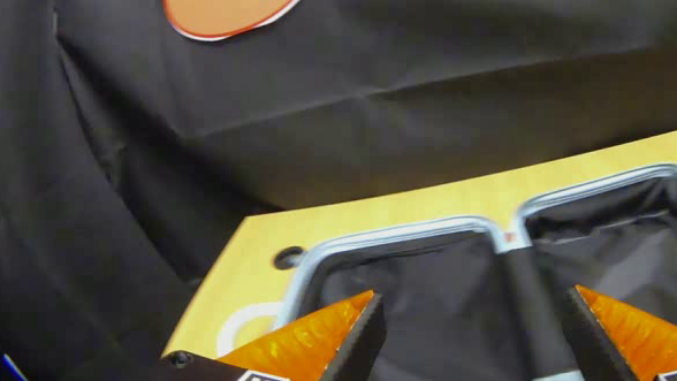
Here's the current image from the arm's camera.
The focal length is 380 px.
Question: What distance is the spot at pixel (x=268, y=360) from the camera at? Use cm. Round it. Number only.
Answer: 10

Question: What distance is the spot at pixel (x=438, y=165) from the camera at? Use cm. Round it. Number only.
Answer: 54

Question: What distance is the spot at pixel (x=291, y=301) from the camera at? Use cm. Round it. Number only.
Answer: 33

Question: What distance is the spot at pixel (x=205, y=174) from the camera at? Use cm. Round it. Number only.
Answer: 64

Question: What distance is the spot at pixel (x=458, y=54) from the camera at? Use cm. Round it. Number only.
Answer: 44

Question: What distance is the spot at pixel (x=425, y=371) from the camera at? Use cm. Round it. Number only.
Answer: 25

